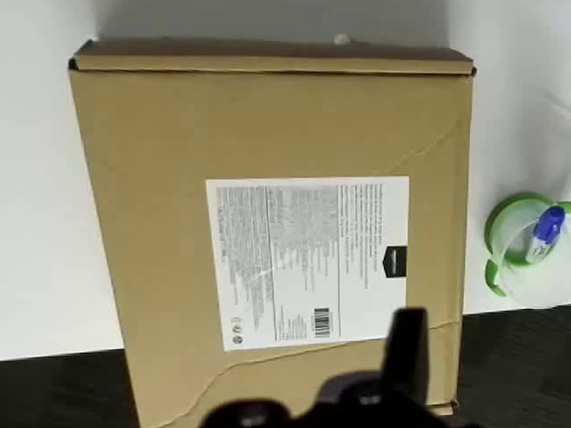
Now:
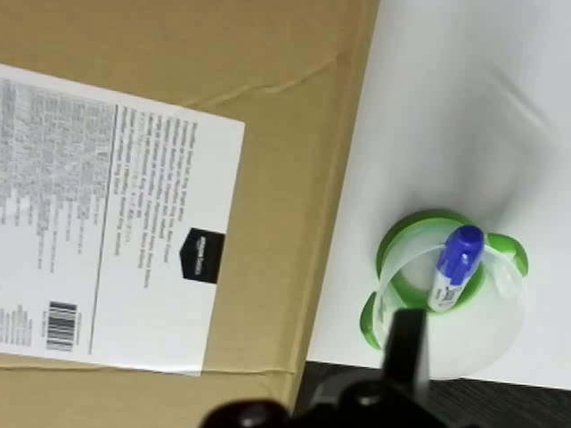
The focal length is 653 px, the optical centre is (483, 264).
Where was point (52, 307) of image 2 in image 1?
[315, 312]
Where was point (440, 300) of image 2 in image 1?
[535, 255]
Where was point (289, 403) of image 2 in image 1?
[458, 342]
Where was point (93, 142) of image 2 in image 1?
[327, 209]
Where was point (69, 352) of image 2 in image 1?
[328, 337]
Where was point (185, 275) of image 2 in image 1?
[387, 275]
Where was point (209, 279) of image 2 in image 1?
[401, 275]
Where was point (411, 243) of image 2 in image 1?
[507, 220]
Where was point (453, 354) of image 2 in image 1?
[548, 290]
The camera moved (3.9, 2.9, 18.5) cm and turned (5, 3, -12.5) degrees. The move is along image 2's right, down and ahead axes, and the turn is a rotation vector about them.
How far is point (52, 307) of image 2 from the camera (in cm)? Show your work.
Match in image 1: (315, 312)
Lens distortion: small
Without the rotation = (315, 312) rotated by (-5, -3, 12.5) degrees = (264, 328)
Parallax in x = 264 - 52 = 212 px
Pixels from centre = 264 - 483 = -219 px
Depth = (focal length * move right - pixels from centre * move ahead) / parallax = (653 * 3.9 - (-219) * 18.5) / 212 = (2546.7 - (-4051.5)) / 212 = 6598.2 / 212 = 31.1 cm
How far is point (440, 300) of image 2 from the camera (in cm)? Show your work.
Match in image 1: (535, 255)
Lens distortion: small
Without the rotation = (535, 255) rotated by (-5, -3, 12.5) degrees = (496, 319)
Parallax in x = 496 - 440 = 56 px
Pixels from centre = 496 - 483 = 13 px
Depth = (focal length * move right - pixels from centre * move ahead) / parallax = (653 * 3.9 - 13 * 18.5) / 56 = (2546.7 - 240.5) / 56 = 2306.2 / 56 = 41.2 cm
